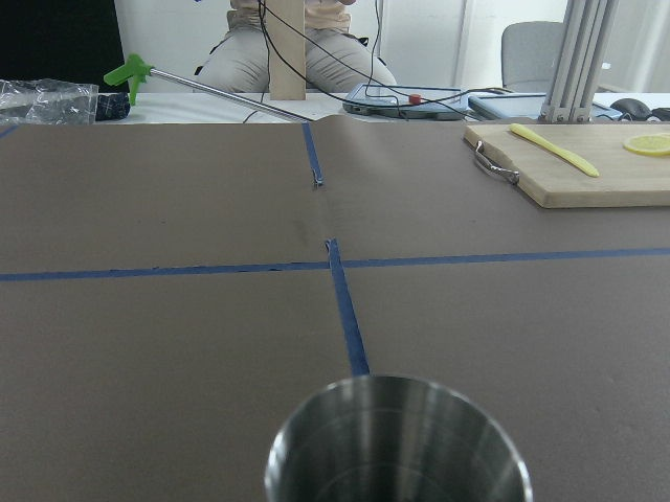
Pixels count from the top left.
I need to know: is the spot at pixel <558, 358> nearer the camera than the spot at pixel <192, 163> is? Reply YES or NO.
YES
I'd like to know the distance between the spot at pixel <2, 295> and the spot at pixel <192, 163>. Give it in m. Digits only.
0.273
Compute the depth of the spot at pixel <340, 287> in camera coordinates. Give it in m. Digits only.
0.349
